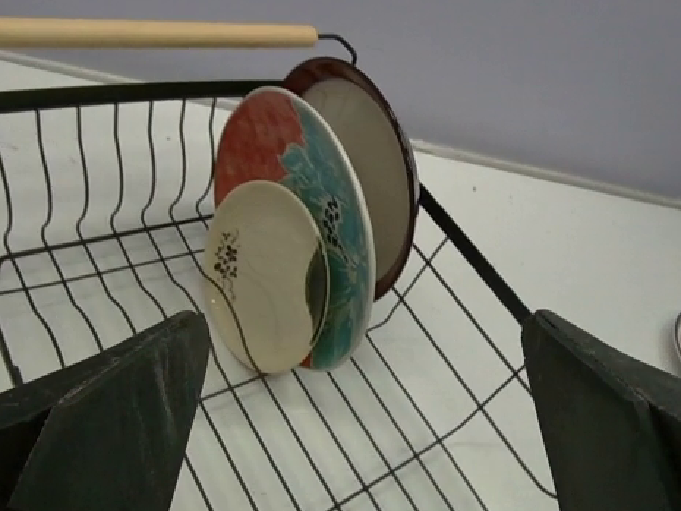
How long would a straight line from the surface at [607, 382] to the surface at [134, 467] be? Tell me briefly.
Around 0.087 m.

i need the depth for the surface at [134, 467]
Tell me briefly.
Depth: 0.110 m.

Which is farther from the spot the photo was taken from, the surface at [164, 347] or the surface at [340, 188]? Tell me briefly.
The surface at [340, 188] sits farther back.

